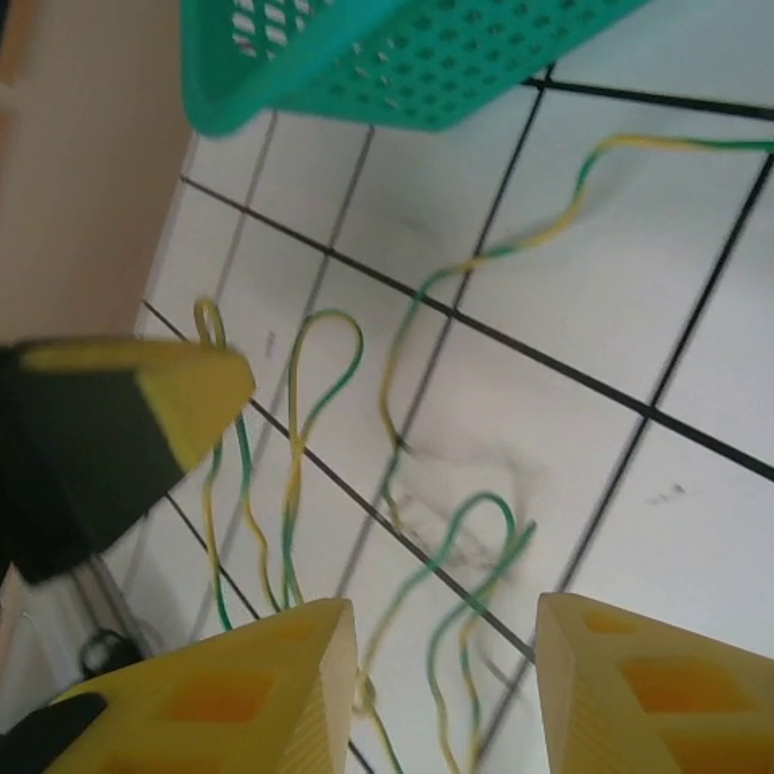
### How far must the jaws travel forward to reach the level of the teal basket at 397,63 in mm? Leave out the unit.
178

### Relative to the gripper, is the teal basket at 397,63 on the left?
Yes.

